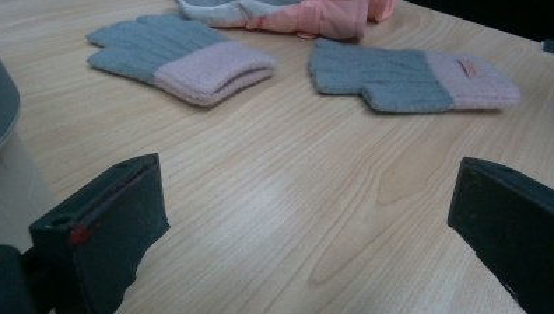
Depth-wise, of the surface at (295, 69) and the surface at (55, 104), the nearer is the surface at (55, 104).
Measured from the camera, the farther of the surface at (109, 11) and the surface at (188, 187) is the surface at (109, 11).
The estimated depth of the surface at (544, 231) from the camera is 2.4 inches.
In camera coordinates, the surface at (516, 208) has a depth of 2.6 inches.
By my estimate, the surface at (49, 255) is 2.1 inches from the camera.
The actual distance between the surface at (55, 104) and the surface at (544, 231) is close to 9.8 inches.
